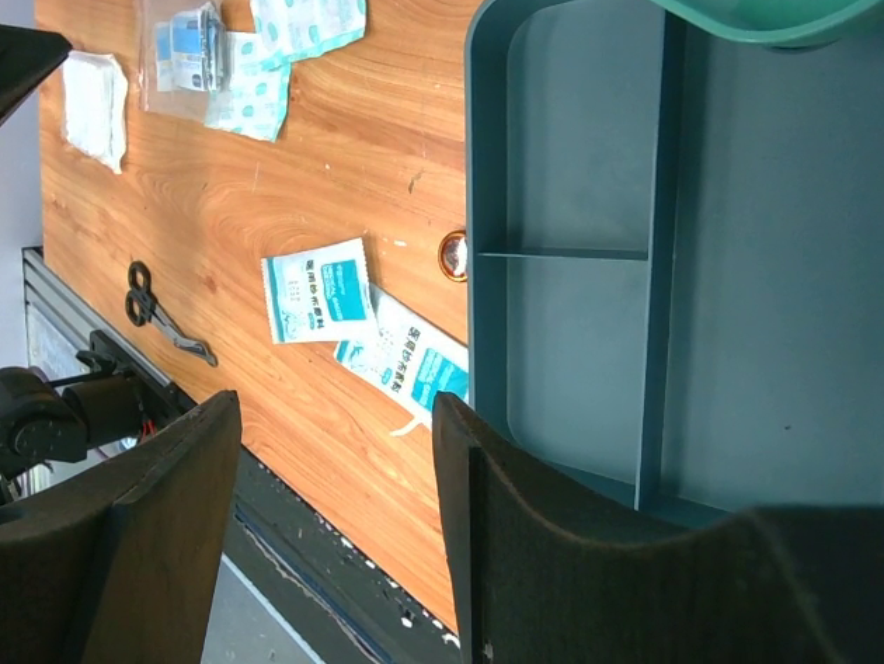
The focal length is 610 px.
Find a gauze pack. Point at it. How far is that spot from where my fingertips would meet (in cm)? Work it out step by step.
Where the fingertips would meet: pixel (335, 403), depth ≈ 14.9 cm
Gauze pack: pixel (317, 278), depth ≈ 37.7 cm
Forward = object depth − fingertip depth = 37.7 − 14.9 = 22.8 cm
Right of the fingertips ≈ -2.0 cm
Down from the fingertips ≈ -4.8 cm
Distance = √(forward² + right² + down²) = √(22.8² + (-2.0)² + (-4.8)²) = 23.4 cm
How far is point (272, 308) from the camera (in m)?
0.418
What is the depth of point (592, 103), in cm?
24.5
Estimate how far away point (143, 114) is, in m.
0.497
